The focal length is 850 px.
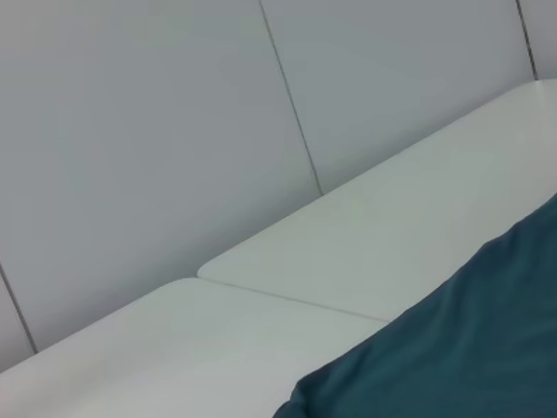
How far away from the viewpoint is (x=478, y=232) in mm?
767

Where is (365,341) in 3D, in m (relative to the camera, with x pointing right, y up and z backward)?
(0.064, -0.097, -0.638)

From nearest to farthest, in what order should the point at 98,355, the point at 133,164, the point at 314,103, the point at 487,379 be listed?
the point at 487,379 < the point at 98,355 < the point at 133,164 < the point at 314,103

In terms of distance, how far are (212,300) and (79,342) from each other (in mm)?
138

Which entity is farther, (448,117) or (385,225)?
(448,117)

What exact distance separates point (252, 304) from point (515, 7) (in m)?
0.638

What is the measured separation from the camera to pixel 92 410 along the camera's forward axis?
0.684m

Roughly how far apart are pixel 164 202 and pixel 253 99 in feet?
0.531

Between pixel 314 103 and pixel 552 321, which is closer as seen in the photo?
pixel 552 321

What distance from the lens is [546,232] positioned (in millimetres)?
715

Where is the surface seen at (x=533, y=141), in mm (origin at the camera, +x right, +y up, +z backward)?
(279, 74, -953)

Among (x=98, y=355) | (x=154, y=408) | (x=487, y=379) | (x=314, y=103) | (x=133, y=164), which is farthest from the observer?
(x=314, y=103)

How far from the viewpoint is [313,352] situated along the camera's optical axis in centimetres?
65.3

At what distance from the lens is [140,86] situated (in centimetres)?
91.2

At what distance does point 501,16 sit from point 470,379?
74.3cm

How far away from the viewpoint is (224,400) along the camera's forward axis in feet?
2.064

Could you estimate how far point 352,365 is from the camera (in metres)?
0.612

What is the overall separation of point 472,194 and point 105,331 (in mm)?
388

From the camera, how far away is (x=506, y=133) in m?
1.019

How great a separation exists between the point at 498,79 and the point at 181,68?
0.478m

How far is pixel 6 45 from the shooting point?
831 mm

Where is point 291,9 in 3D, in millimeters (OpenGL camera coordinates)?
(16, 236, -1003)
